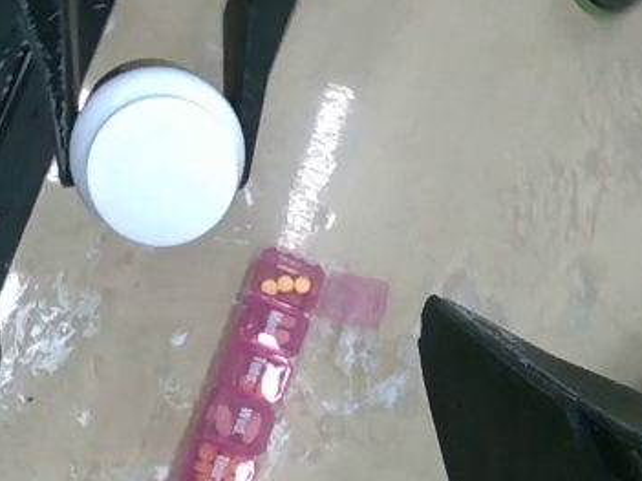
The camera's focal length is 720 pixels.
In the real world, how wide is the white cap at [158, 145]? Around 2in.
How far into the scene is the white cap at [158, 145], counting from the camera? Around 7in.
